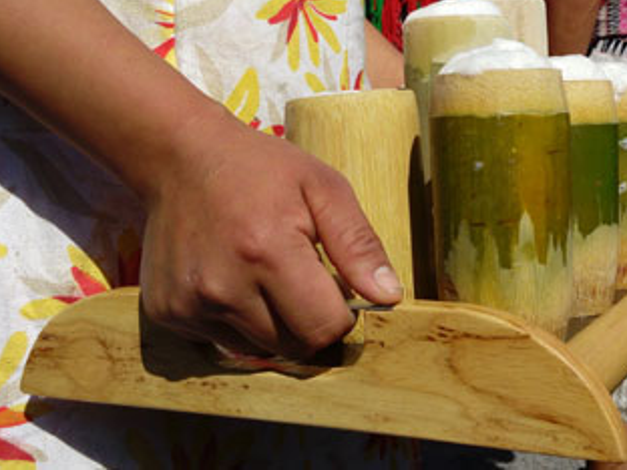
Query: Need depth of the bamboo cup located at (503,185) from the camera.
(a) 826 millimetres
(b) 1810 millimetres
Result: (a) 826 millimetres
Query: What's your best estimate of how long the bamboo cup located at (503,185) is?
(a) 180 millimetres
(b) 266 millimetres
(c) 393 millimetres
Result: (a) 180 millimetres
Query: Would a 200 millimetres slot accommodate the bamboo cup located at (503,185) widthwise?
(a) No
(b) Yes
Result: (b) Yes
